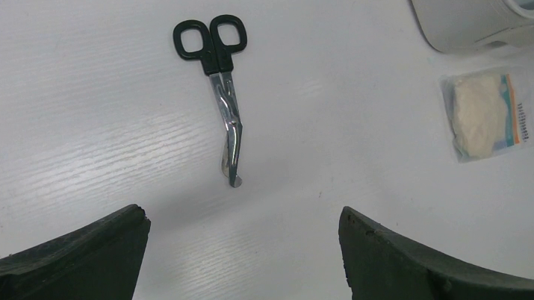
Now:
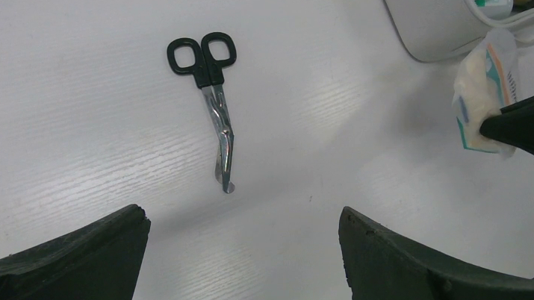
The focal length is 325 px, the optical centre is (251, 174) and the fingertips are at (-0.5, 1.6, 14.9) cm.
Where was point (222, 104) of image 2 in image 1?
[230, 93]
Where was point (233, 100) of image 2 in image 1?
[243, 88]
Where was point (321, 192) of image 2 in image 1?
[331, 189]
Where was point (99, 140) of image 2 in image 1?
[100, 128]
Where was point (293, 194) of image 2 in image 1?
[302, 189]
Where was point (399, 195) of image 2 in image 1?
[410, 193]
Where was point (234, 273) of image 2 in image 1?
[239, 270]
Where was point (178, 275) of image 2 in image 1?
[180, 271]
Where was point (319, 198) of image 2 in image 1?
[328, 195]
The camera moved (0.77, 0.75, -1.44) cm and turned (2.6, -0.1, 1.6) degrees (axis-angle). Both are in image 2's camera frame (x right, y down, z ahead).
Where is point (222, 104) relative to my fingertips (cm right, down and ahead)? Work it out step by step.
Same point in image 1: (230, 93)
Lens distortion: small
With the camera's turn undone = (230, 93) rotated by (-2.6, 0.1, -1.6) degrees = (229, 109)
Shift in x = 229 - 222 = 7 px, too small to triangulate
Depth: about 29.6 cm
Right of the camera = (x - centre x) * depth / focal length = (222 - 251) * 29.6 / 325 = -2.6 cm
Down from the camera = (y - centre y) * depth / focal length = (104 - 174) * 29.6 / 325 = -6.4 cm
From the fingertips = (right, down, depth) - fingertips = (-2.6, -6.4, 29.6) - (-0.5, 1.6, 14.9) = (-2.1, -8.0, 14.7) cm
Between the fingers? no
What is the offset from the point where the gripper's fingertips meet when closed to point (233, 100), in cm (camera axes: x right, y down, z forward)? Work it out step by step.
Same point in image 1: (243, 88)
Lens distortion: small
With the camera's turn undone = (243, 88) rotated by (-2.6, 0.1, -1.6) degrees = (241, 104)
Shift in x = 241 - 233 = 8 px, too small to triangulate
Depth: about 30.1 cm
Right of the camera = (x - centre x) * depth / focal length = (233 - 251) * 30.1 / 325 = -1.7 cm
Down from the camera = (y - centre y) * depth / focal length = (100 - 174) * 30.1 / 325 = -6.9 cm
From the fingertips = (right, down, depth) - fingertips = (-1.7, -6.9, 30.1) - (-0.5, 1.6, 14.9) = (-1.2, -8.5, 15.2) cm
Between the fingers? no
